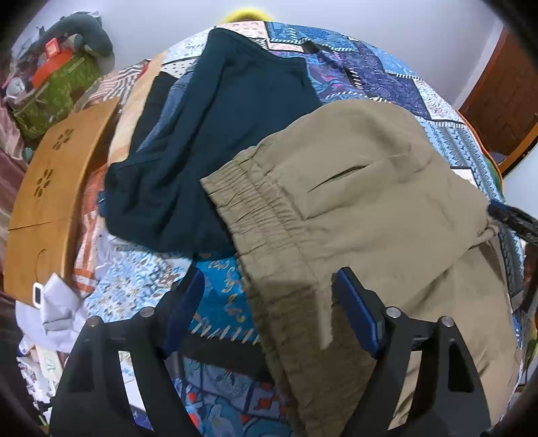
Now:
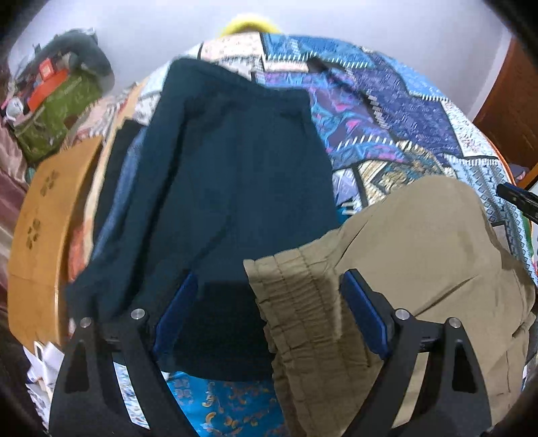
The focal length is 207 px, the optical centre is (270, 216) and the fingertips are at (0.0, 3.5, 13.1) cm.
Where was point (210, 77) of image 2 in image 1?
[240, 43]
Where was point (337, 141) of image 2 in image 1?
[326, 95]
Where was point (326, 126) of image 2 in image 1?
[317, 89]
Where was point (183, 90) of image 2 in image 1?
[222, 48]
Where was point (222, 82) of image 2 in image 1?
[248, 48]
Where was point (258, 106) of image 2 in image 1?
[272, 65]
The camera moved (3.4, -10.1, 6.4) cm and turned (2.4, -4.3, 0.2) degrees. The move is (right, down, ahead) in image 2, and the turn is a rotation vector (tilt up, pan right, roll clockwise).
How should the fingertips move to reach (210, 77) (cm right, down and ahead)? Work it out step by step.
In image 1: (240, 43)
Lens distortion: large, but it mostly cancels out here
Without the rotation = (240, 43) rotated by (-2.4, 4.3, -0.2) degrees = (256, 59)
Parallax in x = 256 − 210 = 46 px
Pixels from centre = 256 − 270 = -14 px
Depth = (focal length × move right − pixels from centre × move ahead) / parallax = (207 × 3.4 − (-14) × 6.4) / 46 = (703.8 − (-89.6)) / 46 = 793.4 / 46 = 17.2 cm
Right of the camera ≈ -6.2 cm
Down from the camera ≈ -14.4 cm
Offset = (right, down, depth) − fingertips = (-6.2, -14.4, 17.2) − (0.0, 3.5, 13.1) = (-6.2, -17.9, 4.1) cm
Is that point where the fingertips would close? no
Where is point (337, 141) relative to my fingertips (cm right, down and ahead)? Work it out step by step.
In image 1: (326, 95)
Lens distortion: too large to triangulate
Estimated depth ≈ 23.6 cm
Right of the camera ≈ 8.4 cm
Down from the camera ≈ -9.4 cm
Offset = (right, down, depth) − fingertips = (8.4, -9.4, 23.6) − (0.0, 3.5, 13.1) = (8.4, -12.9, 10.5) cm
Is that point where the fingertips would close? no
